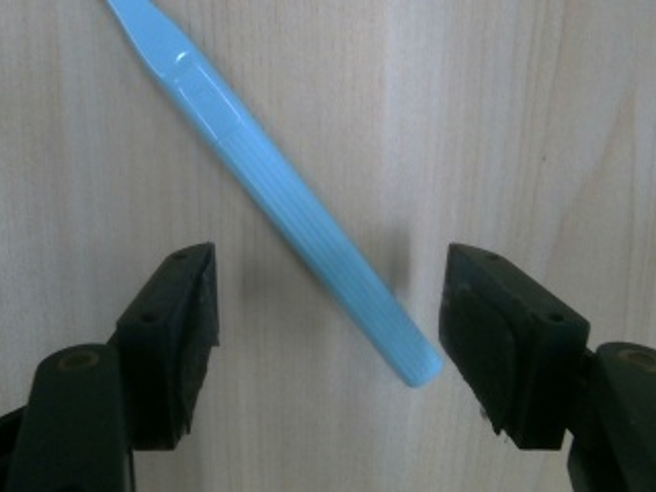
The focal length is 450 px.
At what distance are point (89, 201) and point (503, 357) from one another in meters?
0.103

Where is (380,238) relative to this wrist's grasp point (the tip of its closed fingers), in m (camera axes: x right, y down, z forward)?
(0.015, -0.009, 0.015)

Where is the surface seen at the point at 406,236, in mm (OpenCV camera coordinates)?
(22, -3, 129)

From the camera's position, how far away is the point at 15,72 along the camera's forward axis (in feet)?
0.337

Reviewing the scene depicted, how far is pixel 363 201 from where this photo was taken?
0.409 ft

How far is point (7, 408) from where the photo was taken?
121mm

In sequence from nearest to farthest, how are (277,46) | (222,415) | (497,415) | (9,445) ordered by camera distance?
(9,445), (497,415), (277,46), (222,415)

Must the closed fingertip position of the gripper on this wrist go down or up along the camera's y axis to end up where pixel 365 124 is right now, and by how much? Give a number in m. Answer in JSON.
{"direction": "up", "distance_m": 0.039}

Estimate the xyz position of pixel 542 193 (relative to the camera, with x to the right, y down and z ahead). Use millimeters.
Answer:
(61, -15, 132)

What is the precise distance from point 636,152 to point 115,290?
0.499 ft

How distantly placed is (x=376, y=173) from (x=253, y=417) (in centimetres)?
8.1

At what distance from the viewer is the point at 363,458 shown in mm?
143

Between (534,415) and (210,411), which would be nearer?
(534,415)

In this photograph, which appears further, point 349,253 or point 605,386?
point 349,253

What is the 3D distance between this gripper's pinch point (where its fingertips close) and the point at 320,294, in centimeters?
1.7

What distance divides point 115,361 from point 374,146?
0.086 metres

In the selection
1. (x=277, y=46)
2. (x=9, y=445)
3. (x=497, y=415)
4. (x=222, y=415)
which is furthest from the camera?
(x=222, y=415)

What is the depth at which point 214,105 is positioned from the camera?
0.347ft

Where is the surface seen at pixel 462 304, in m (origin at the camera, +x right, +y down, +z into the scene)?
(0.026, 0.012, 0.091)

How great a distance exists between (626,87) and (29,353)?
0.597 feet

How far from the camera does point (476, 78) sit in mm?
122

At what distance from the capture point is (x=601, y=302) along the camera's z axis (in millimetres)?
144

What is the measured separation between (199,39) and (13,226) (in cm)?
6.9

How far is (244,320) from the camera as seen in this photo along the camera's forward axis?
0.126 meters

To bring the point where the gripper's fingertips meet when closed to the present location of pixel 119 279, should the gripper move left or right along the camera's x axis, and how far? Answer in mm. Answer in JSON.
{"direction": "left", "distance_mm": 56}

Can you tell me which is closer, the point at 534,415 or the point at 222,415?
the point at 534,415

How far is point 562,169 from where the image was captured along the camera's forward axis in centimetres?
13.2
